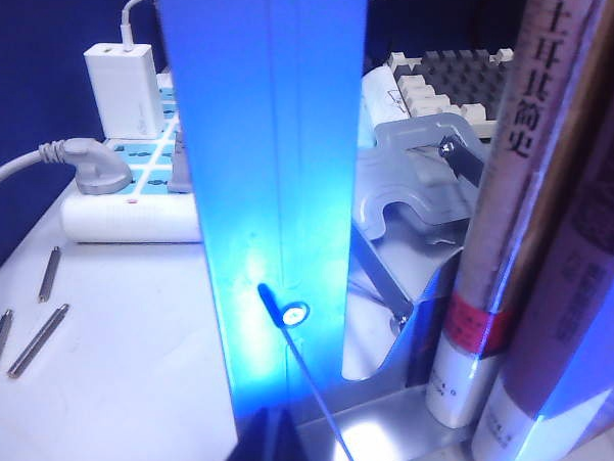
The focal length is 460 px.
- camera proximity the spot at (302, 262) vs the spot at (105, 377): the spot at (302, 262)
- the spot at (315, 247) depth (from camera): 116mm
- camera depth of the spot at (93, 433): 216mm
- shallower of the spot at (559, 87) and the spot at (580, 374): the spot at (559, 87)
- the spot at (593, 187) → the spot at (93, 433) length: 223mm
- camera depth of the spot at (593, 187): 120mm
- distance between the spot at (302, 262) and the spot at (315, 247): 5mm
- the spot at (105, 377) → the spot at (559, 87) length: 236mm
